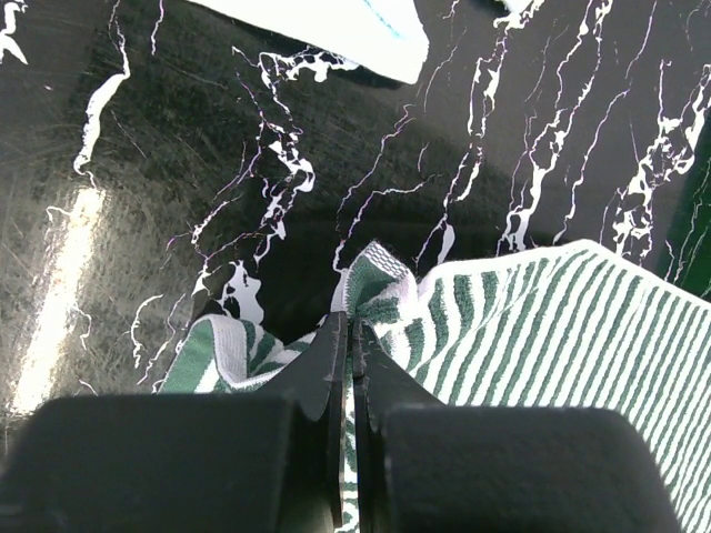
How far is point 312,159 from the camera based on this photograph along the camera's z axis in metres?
0.231

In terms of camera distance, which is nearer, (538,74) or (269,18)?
(269,18)

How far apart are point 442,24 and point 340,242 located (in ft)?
0.445

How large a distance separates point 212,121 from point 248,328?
10.7cm

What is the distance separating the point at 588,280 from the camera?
31.9 centimetres

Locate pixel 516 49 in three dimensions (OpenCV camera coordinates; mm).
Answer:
(97, -136, 263)

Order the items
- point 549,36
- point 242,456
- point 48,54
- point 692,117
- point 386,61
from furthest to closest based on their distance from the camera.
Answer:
point 692,117, point 549,36, point 386,61, point 48,54, point 242,456

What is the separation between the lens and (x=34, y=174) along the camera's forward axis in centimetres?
18.7

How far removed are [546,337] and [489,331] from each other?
5.1 centimetres

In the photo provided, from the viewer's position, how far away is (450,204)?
0.882ft

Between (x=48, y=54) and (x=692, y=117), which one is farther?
(x=692, y=117)

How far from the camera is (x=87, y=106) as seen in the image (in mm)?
189

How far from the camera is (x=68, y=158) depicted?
0.191 m

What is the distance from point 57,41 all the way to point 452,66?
196 mm

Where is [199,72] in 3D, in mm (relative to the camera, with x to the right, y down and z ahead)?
(-74, -93, 203)

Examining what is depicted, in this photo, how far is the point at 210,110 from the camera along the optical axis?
208mm

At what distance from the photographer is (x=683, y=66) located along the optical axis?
1.044 ft

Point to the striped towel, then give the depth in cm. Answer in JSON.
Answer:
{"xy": [533, 333], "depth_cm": 30.6}
